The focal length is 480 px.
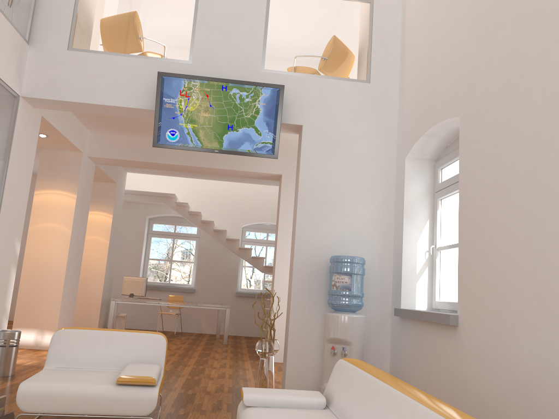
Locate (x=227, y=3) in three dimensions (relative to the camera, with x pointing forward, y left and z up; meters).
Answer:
(5.75, 0.61, 2.46)

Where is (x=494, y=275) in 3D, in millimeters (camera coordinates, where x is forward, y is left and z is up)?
(3272, -1456, -448)

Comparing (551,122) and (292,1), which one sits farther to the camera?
(292,1)

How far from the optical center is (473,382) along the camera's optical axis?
11.3 feet

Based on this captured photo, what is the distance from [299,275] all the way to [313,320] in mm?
509

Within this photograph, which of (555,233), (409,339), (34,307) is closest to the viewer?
(555,233)

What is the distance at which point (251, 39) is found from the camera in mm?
5706

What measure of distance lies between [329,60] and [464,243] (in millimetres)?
3001

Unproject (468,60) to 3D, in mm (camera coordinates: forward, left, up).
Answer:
(3959, -1547, 1221)

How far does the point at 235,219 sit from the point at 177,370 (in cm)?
589

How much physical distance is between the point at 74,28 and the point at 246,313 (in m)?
7.61

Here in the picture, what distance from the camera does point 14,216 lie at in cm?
545

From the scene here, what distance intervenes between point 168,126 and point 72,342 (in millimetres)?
2482

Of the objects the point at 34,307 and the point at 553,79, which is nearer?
the point at 553,79

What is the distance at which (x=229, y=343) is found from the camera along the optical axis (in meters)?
9.53

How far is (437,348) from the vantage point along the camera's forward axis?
4.07m

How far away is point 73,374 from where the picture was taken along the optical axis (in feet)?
11.8

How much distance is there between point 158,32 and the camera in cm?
564

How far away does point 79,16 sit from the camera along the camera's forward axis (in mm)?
5580

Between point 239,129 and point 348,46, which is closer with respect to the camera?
point 239,129

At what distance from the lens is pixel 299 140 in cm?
575

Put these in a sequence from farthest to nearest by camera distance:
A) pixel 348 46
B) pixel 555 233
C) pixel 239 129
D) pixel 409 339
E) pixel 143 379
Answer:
pixel 348 46 → pixel 239 129 → pixel 409 339 → pixel 143 379 → pixel 555 233

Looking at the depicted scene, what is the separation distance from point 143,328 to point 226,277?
7.27ft
